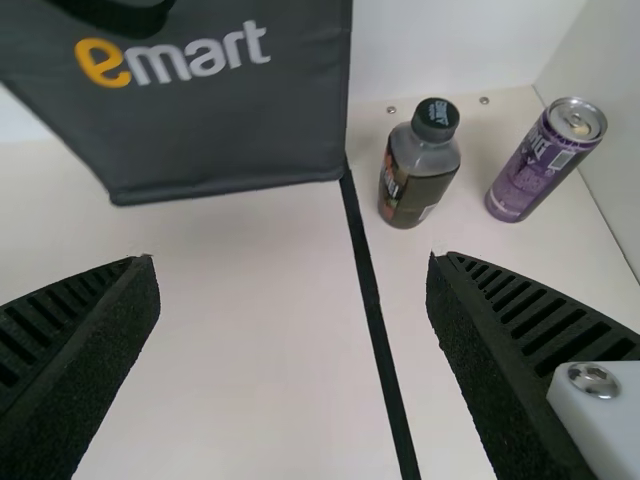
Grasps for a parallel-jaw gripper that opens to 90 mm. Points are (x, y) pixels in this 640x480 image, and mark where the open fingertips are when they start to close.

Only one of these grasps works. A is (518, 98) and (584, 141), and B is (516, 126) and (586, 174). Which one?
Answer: B

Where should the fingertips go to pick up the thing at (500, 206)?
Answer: [[523, 120], [595, 163]]

